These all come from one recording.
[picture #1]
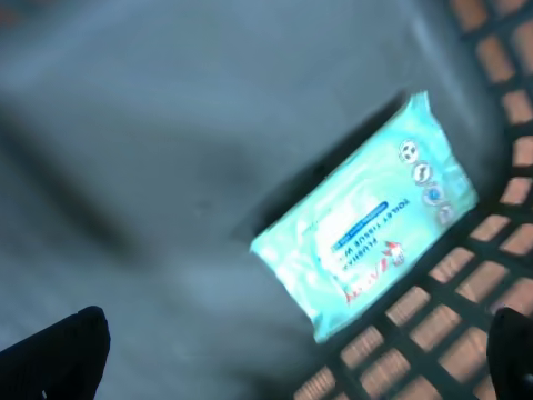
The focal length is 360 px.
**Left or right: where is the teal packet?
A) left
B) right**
B

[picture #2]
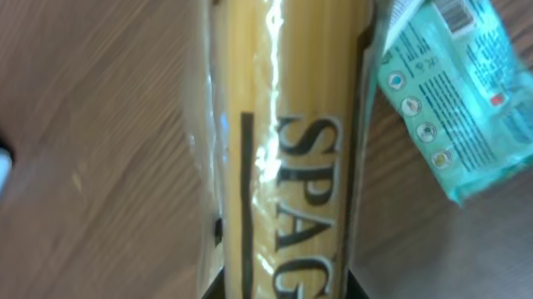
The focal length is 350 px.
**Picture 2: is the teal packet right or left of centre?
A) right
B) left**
A

